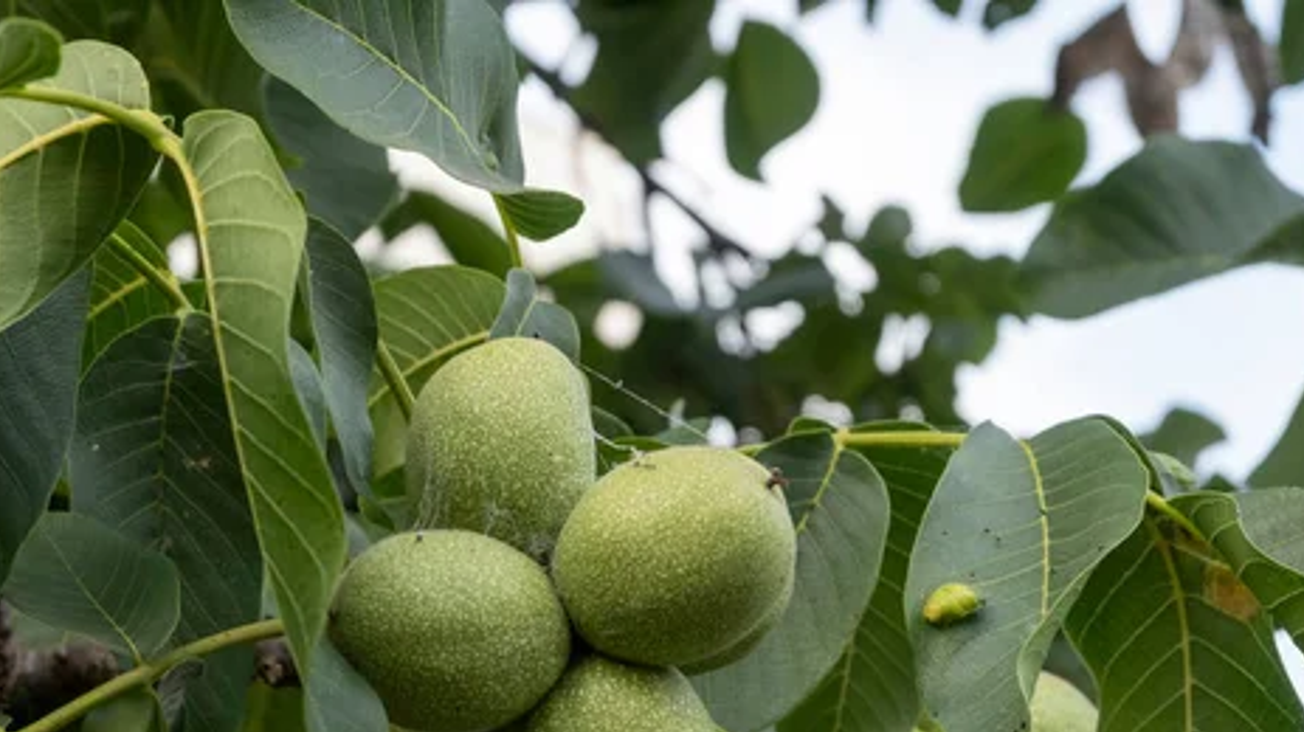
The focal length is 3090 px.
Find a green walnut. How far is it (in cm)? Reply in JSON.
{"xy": [677, 556], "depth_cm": 58.8}
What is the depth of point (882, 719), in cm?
71.5
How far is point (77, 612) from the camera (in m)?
0.620
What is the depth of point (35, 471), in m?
0.605
